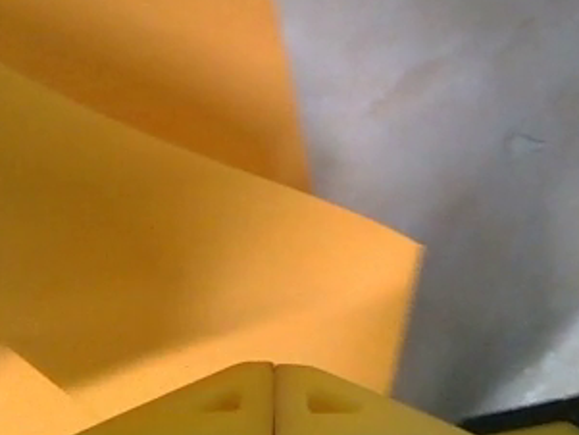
| depth to pixel column 125, row 62 (centimeters) | 10 |
| camera range to pixel column 462, row 312 (centimeters) | 18 |
| pixel column 545, row 333 distance to camera (centimeters) | 21 |
| pixel column 481, row 112 depth (from camera) (centimeters) | 17 |
| direct distance pixel column 481, row 112–pixel column 462, row 312 (centimeters) | 5 |
| sensor-to-pixel column 531, row 260 distance (centimeters) | 20 |
| range offset pixel column 524, row 95 behind pixel column 451, row 8 (centimeters) | 3 |
| real distance pixel column 125, row 62 to pixel column 531, row 260 (centimeters) | 13 |
